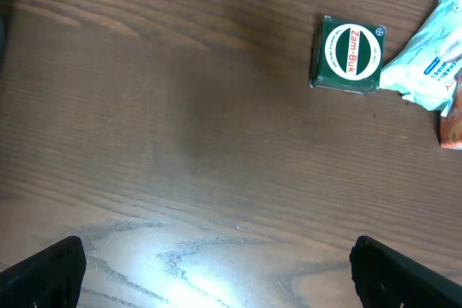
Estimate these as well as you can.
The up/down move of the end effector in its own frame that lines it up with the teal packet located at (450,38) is 56mm up.
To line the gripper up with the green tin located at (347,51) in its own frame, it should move 126mm right and 44mm up.
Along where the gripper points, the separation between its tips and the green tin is 211mm.
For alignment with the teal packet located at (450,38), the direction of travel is right.
